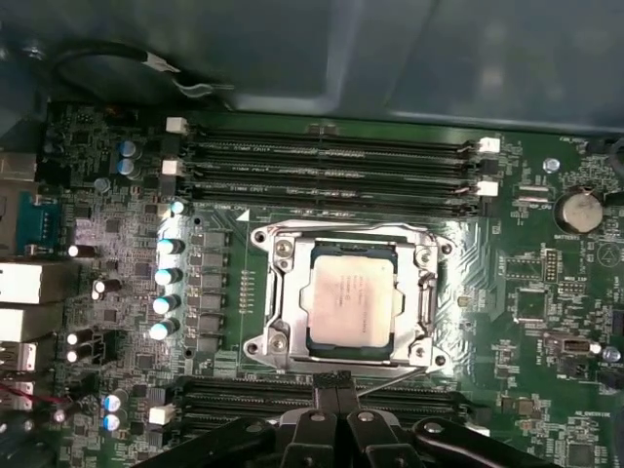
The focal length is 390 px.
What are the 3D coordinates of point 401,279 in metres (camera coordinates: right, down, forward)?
(0.044, 0.020, 0.187)

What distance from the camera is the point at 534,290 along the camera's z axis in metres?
0.20

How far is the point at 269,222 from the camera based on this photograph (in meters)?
0.20

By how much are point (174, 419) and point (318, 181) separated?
0.13 meters

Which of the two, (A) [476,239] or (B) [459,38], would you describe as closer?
(B) [459,38]

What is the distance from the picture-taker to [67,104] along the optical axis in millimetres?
196

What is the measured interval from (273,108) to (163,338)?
0.13 meters

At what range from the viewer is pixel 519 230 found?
7.72 inches

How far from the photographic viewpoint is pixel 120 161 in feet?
0.64

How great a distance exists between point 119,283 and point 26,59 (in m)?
0.10

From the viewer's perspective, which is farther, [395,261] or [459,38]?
[395,261]

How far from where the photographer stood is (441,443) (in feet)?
0.33

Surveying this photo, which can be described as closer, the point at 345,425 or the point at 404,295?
the point at 345,425

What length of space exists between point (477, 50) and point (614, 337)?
16.5 centimetres

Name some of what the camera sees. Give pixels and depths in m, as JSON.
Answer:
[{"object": "socket", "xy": [343, 295], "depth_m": 0.186}, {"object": "green board", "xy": [526, 283], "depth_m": 0.195}]

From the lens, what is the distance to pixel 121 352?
0.19 metres

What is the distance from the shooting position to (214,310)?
191 mm

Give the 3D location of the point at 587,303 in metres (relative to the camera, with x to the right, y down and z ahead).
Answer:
(0.142, 0.034, 0.195)
